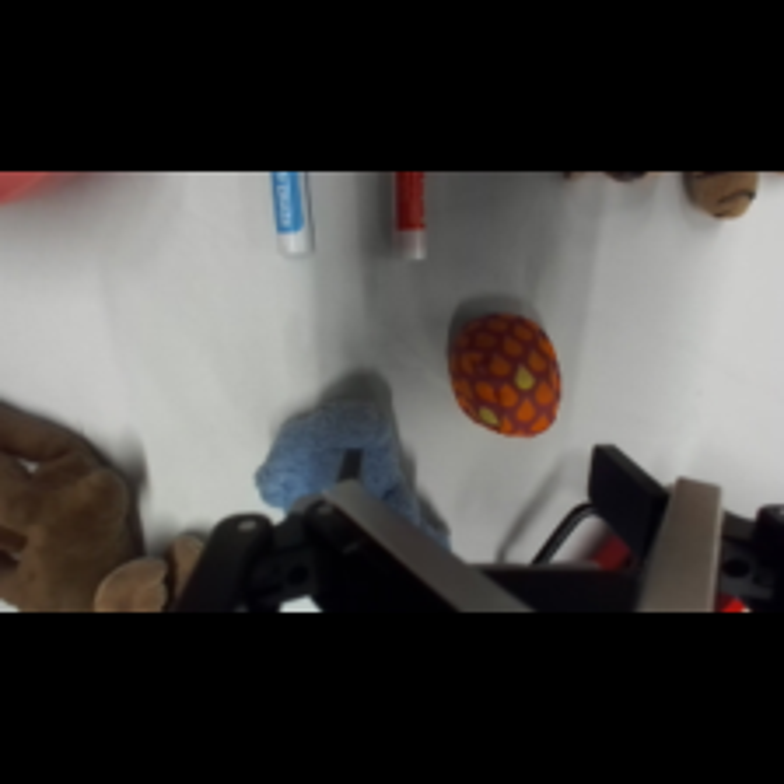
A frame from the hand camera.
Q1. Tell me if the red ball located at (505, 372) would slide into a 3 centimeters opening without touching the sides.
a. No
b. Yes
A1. a

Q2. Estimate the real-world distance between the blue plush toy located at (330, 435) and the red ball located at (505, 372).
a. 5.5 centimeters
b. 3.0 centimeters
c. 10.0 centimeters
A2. c

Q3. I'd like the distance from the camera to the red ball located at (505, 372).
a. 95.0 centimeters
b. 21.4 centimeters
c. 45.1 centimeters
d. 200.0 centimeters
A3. b

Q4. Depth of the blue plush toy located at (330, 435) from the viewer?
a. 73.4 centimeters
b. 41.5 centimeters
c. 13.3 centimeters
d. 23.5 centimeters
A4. d

